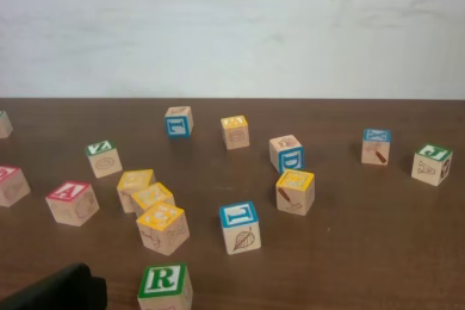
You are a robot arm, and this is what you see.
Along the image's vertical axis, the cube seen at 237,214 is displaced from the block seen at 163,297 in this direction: up.
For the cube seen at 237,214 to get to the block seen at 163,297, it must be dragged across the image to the left.
